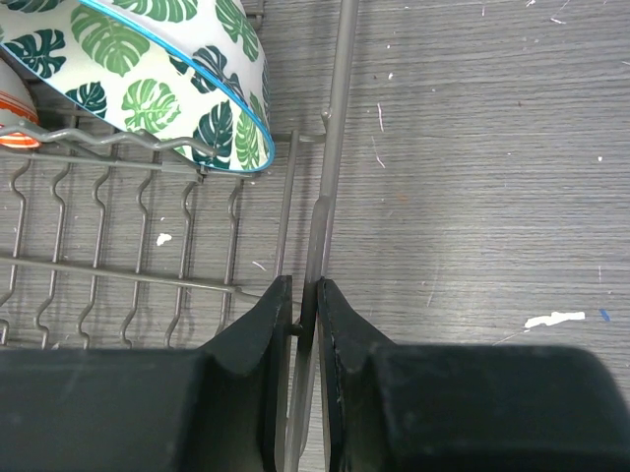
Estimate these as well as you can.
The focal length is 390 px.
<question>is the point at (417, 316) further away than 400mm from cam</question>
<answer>No.</answer>
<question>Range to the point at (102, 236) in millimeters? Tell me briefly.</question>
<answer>The estimated depth of the point at (102, 236) from the camera is 249mm.</answer>
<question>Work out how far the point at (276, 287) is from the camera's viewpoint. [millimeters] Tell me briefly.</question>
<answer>The point at (276, 287) is at a depth of 130mm.</answer>
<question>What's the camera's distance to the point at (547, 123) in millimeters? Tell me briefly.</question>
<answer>The estimated depth of the point at (547, 123) from the camera is 213mm.</answer>
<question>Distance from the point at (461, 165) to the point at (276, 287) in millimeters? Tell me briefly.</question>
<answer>Measured point to point, the point at (276, 287) and the point at (461, 165) are 145mm apart.</answer>
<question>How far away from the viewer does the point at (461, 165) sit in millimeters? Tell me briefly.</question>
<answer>The distance between the lens and the point at (461, 165) is 219mm.</answer>
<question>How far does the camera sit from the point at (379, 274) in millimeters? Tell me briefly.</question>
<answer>Along the camera's viewing axis, the point at (379, 274) is 224mm out.</answer>
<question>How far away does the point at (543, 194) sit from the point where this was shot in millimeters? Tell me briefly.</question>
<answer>The depth of the point at (543, 194) is 213mm.</answer>
